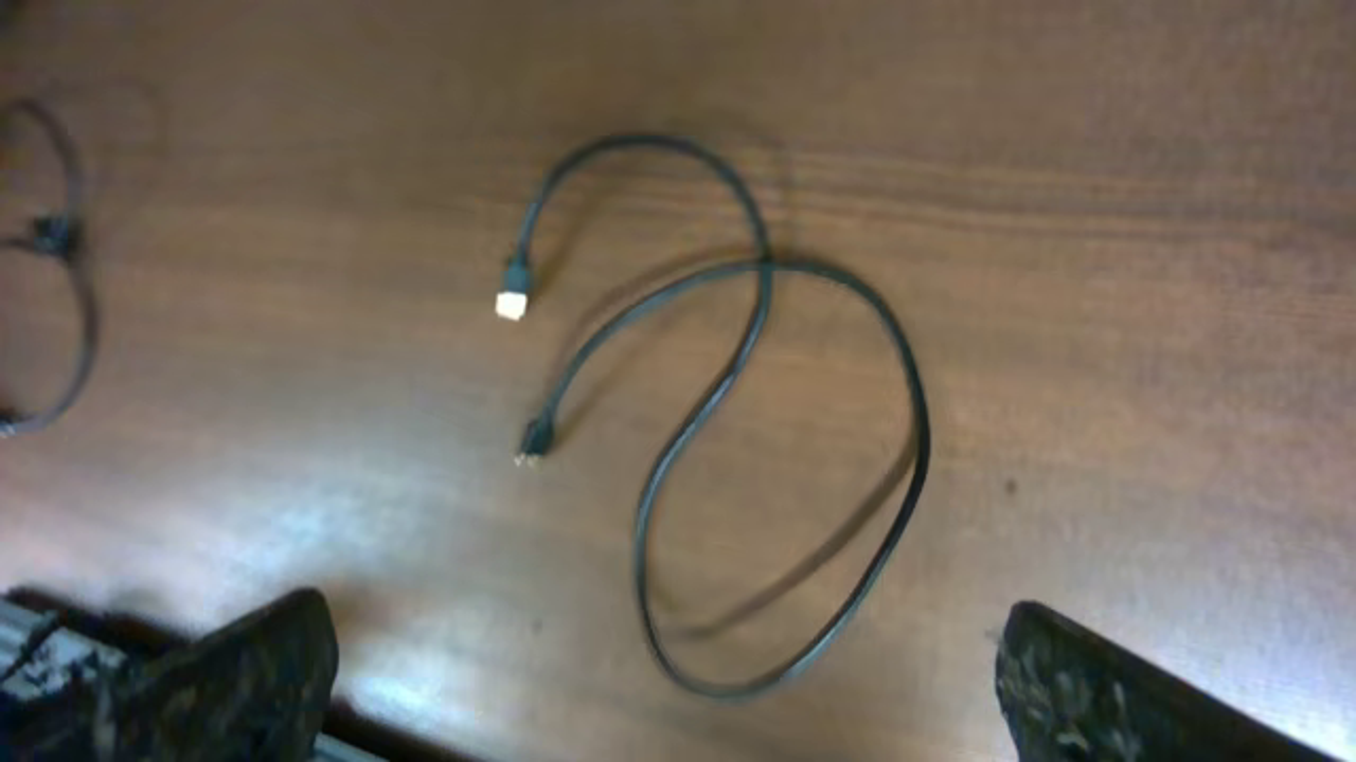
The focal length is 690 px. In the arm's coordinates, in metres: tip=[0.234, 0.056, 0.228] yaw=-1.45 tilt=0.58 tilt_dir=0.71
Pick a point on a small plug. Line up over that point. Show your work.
Small plug: pixel (511, 303)
Where the gripper would land: (852, 476)
Offset right in the picture: about -0.181 m
Offset up in the picture: about 0.089 m
Picture right, in the arm's axes = (cos(yaw), sin(yaw)) = (cos(-1.45), sin(-1.45)) = (0.121, -0.993)
Picture up, in the arm's axes = (-sin(yaw), cos(yaw)) = (0.993, 0.121)
Move = offset right * picture right + offset up * picture up = -0.181 * (0.121, -0.993) + 0.089 * (0.993, 0.121) = (0.066, 0.191) m
Goal = tip + move = (0.234, 0.056) + (0.066, 0.191) = (0.300, 0.247) m
Length of the move = sqrt(0.066^2 + 0.191^2) = 0.202 m
Already lined up (within 0.02 m)? 0.202 >= 0.02, so no
